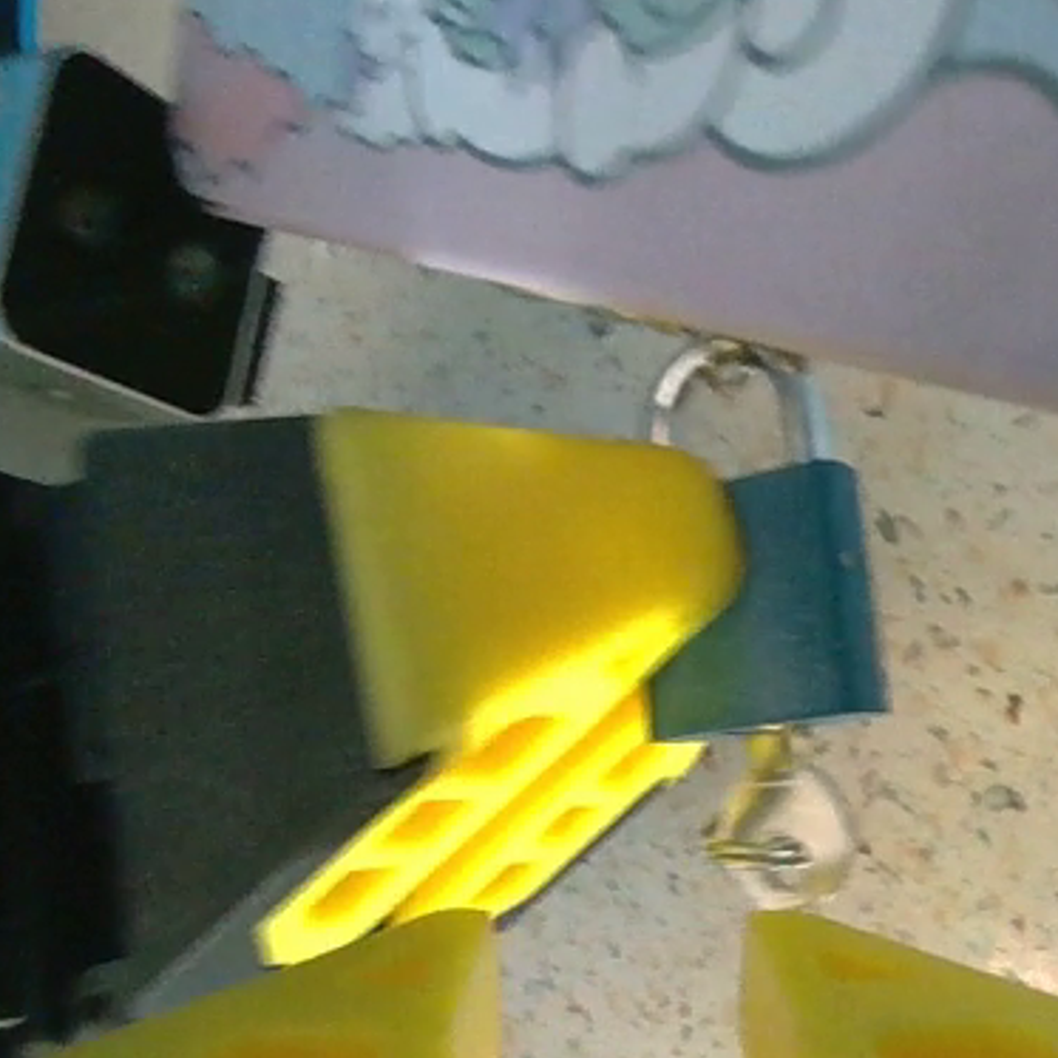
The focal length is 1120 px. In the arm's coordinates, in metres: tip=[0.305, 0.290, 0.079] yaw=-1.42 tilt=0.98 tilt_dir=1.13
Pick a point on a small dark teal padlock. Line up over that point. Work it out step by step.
Small dark teal padlock: pixel (798, 614)
Going straight down, the gripper lands at: (1048, 838)
Gap right in the picture ≈ 0.000 m
Gap up in the picture ≈ 0.029 m
Picture right, in the arm's axes = (cos(yaw), sin(yaw)) = (cos(-1.42), sin(-1.42)) = (0.150, -0.989)
Picture up, in the arm's axes = (-sin(yaw), cos(yaw)) = (0.989, 0.150)
Move = gap right × picture right + gap up × picture up = 0.000 × (0.150, -0.989) + 0.029 × (0.989, 0.150) = (0.029, 0.004) m
Goal = tip + move = (0.305, 0.290) + (0.029, 0.004) = (0.334, 0.294) m
Distance to move = √(0.029² + 0.004²) = 0.029 m
Already lined up (within 0.02 m)? 0.029 ≥ 0.02, so no
